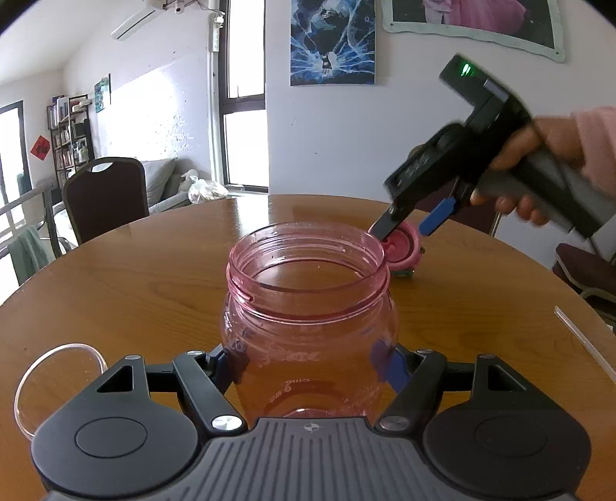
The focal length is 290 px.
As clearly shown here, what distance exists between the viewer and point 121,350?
225 millimetres

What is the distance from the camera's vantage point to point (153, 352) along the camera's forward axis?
0.751 feet

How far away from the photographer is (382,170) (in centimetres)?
117.5

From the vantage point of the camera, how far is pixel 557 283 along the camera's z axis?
0.355 metres

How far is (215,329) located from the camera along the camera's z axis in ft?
0.856

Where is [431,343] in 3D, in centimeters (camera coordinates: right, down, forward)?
(11.1, 6.0, 26.1)

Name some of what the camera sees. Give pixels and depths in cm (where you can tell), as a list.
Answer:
- pink see-through bottle [308, 315]
- round wooden table [134, 292]
- clear straw [585, 339]
- clear plastic ring [57, 381]
- cap [402, 246]: 30.9 cm

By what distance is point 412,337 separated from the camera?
0.882 feet

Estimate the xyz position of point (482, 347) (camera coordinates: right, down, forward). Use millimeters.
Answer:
(167, 66, 251)

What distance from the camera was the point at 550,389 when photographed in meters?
0.196

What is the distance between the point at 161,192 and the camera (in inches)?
71.81

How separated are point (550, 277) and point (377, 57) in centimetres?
109.2
